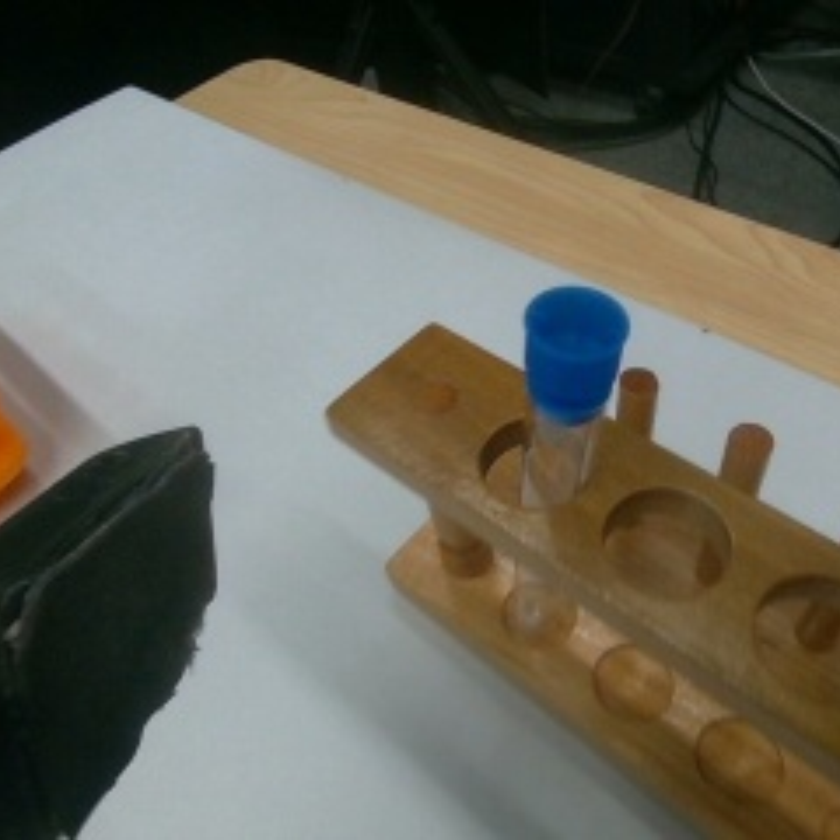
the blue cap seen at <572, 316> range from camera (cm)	11.9
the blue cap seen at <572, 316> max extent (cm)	2.1
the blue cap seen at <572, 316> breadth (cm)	1.4
